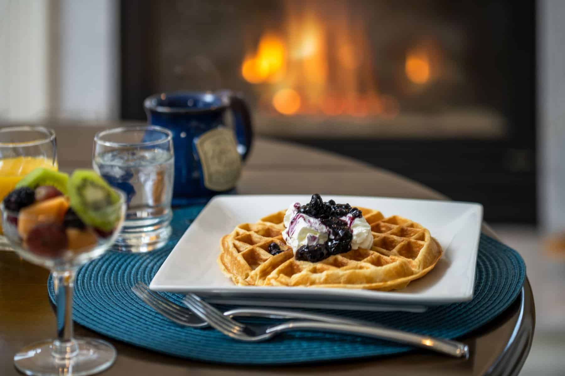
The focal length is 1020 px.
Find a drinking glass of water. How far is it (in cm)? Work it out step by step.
Location: (139, 182)
Edges: (130, 127), (150, 249)
Size in pixels = √((150 − 130)² + (249 − 127)²) = 124 px
Physical size ≈ 11.0 cm
Distance = focal length × physical size / size in pixels = 1020 × 11.0 / 124 = 90.5 cm
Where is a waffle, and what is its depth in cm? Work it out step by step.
Location: (334, 271)
Edges: (217, 259), (441, 252)
Size in pixels = √((441 − 217)² + (259 − 252)²) = 224 px
Physical size ≈ 17.6 cm
Distance = focal length × physical size / size in pixels = 1020 × 17.6 / 224 = 80.1 cm
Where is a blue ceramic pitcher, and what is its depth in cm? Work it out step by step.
Location: (203, 140)
Edges: (191, 92), (216, 193)
Size in pixels = √((216 − 191)² + (193 − 92)²) = 104 px
Physical size ≈ 10.6 cm
Distance = focal length × physical size / size in pixels = 1020 × 10.6 / 104 = 104.0 cm
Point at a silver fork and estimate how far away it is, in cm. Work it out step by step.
Location: (316, 325)
Edges: (182, 300), (467, 347)
Size in pixels = √((467 − 182)² + (347 − 300)²) = 289 px
Physical size ≈ 20.1 cm
Distance = focal length × physical size / size in pixels = 1020 × 20.1 / 289 = 70.9 cm
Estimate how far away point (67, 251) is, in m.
0.658
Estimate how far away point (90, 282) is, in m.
0.815
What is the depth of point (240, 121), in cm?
109.9
